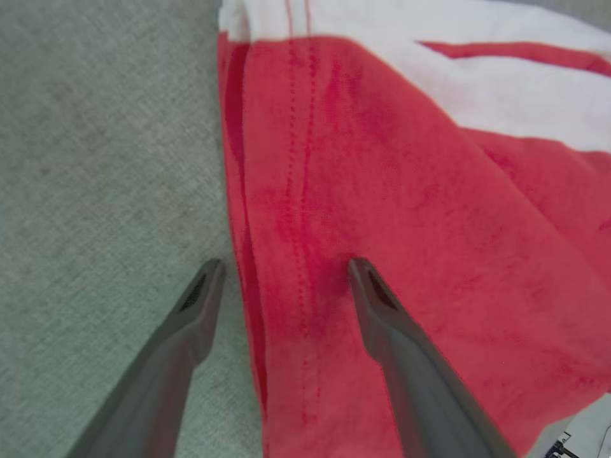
Estimate the distance between the camera and the red cloth seen at (414, 222). Report lengths in centimeters. A rough figure will do.
=> 12 cm
Estimate the distance between the camera and the spot at (505, 149). Report lengths in centimeters. A rough figure will do.
=> 13 cm
Estimate the distance between the camera and the spot at (53, 86). Report lengths in centimeters. A rough figure will do.
=> 8 cm
